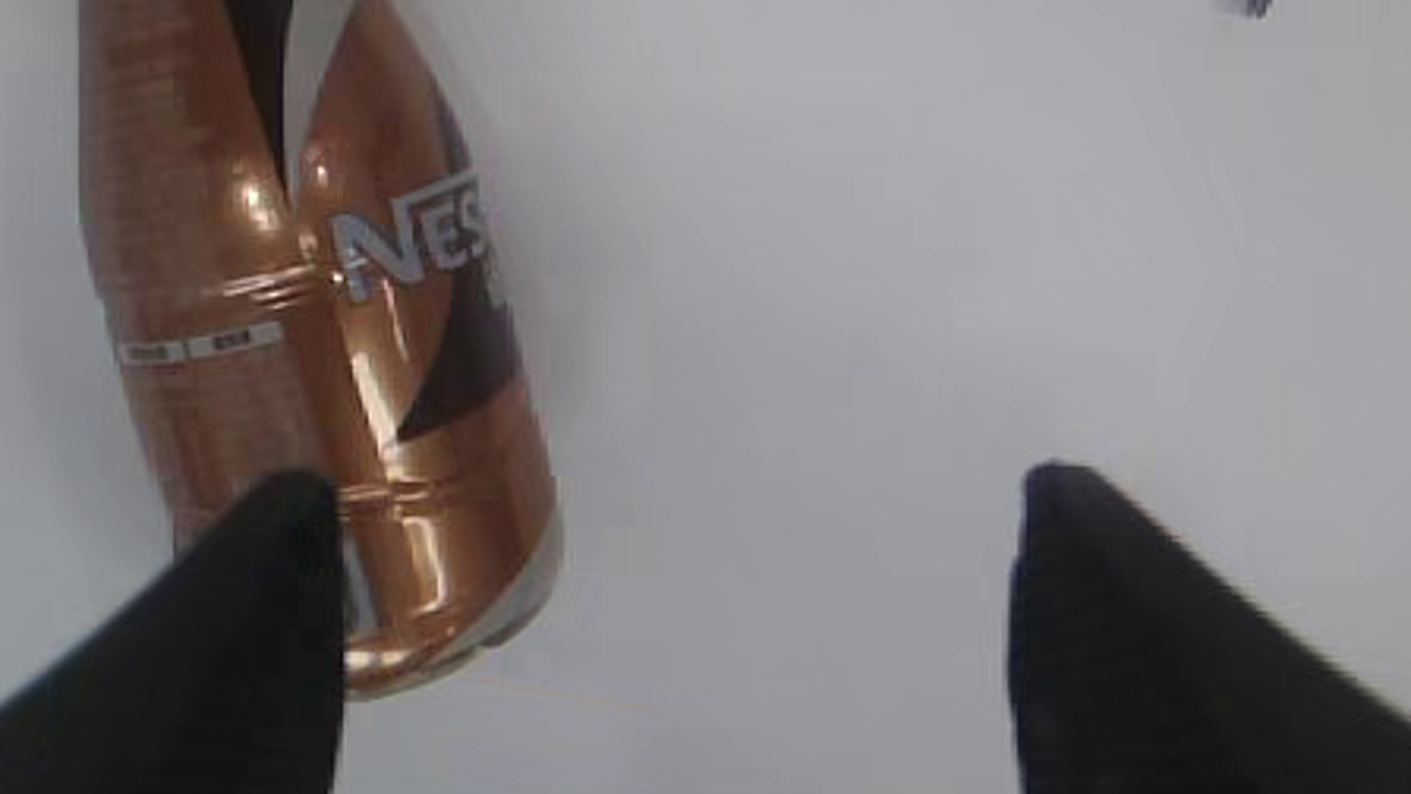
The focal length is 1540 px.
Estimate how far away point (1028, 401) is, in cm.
29.6
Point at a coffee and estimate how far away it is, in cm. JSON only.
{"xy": [291, 209], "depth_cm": 20.9}
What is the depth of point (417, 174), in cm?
21.9
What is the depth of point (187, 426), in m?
0.215
